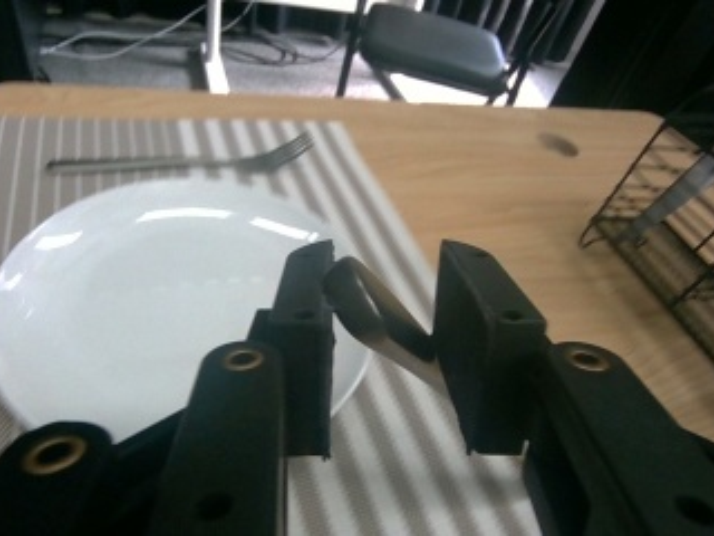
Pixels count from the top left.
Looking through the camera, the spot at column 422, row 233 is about 379 mm away.
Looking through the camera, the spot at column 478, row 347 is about 81 mm away.
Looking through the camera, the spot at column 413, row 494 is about 234 mm away.
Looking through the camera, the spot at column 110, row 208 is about 296 mm away.
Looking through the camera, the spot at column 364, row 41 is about 1125 mm away.
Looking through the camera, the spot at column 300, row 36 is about 2127 mm away.
